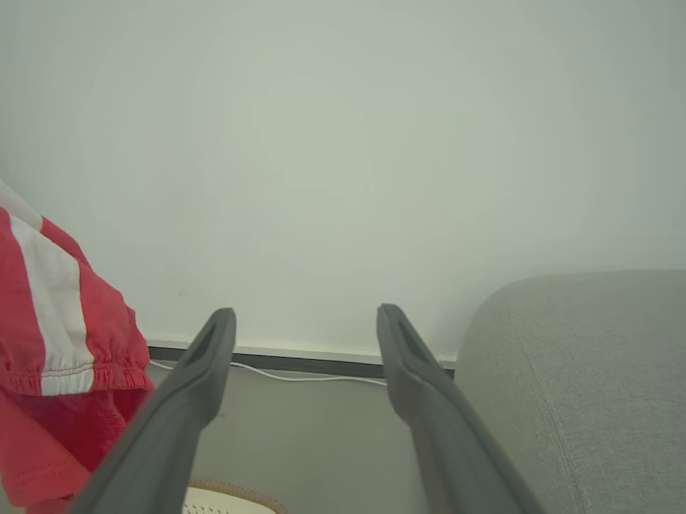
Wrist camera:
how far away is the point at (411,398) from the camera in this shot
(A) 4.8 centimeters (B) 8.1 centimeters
B
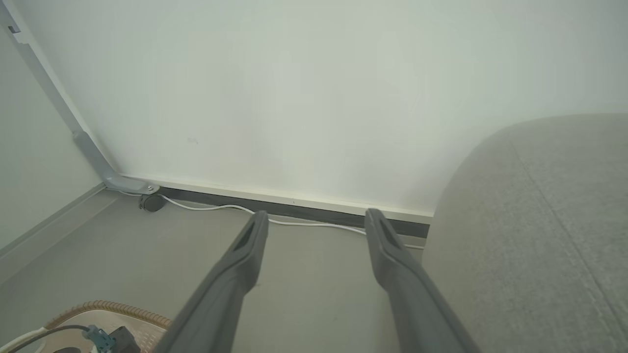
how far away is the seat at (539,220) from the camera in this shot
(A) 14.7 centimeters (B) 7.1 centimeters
A
